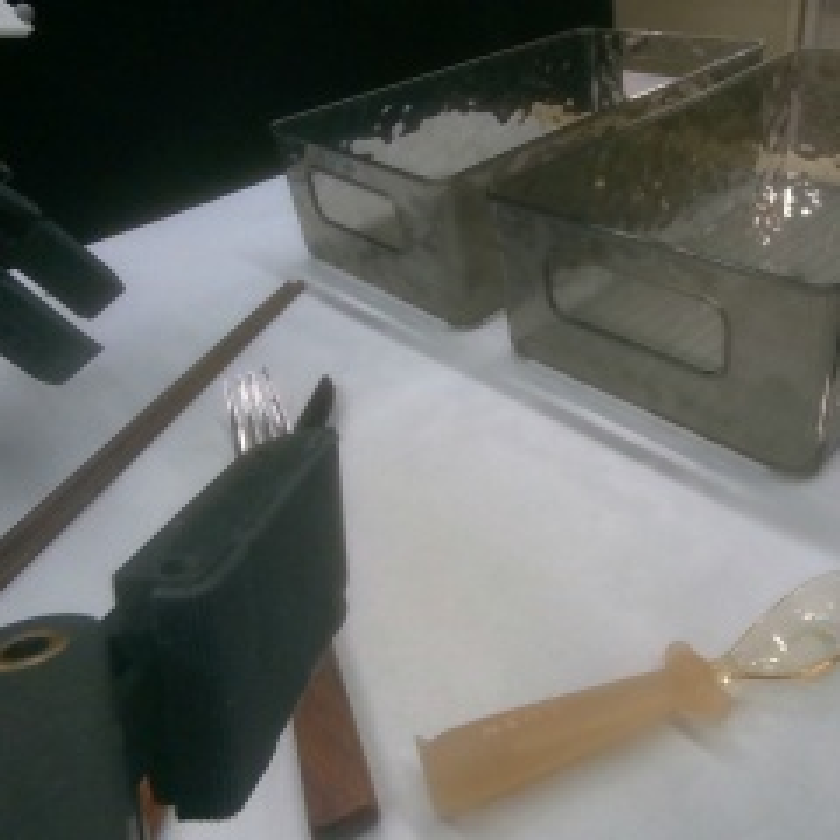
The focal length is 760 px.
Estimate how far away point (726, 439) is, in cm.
28.0
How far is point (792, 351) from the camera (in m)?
0.239
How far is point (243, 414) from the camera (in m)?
0.329
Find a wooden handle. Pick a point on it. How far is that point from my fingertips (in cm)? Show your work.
Where the fingertips would meet: at (598, 464), depth ~ 11.2 cm
Wooden handle: at (509, 747), depth ~ 18.5 cm
Ahead = object depth - fingertip depth = 18.5 - 11.2 = 7.3 cm
Right of the fingertips ~ -1.6 cm
Down from the fingertips ~ 7.3 cm
Total distance = sqrt(ahead**2 + right**2 + down**2) = sqrt(7.3**2 + (-1.6)**2 + 7.3**2) = 10.4 cm
